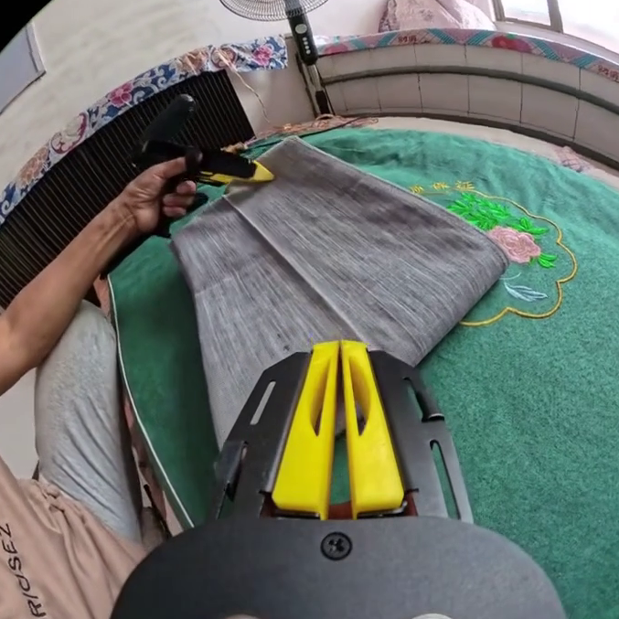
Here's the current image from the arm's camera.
<question>How much farther into the scene does point (196, 382) lie than point (497, 513)?</question>
<answer>about 7.6 inches</answer>
<question>Estimate the distance from the camera to point (505, 288).</question>
<answer>about 10.1 inches</answer>
<question>What depth does the camera see point (563, 358) at?</question>
<answer>about 7.1 inches</answer>
<question>Please tell me the depth of point (559, 472) as seen from the camera.</question>
<answer>about 4.9 inches</answer>
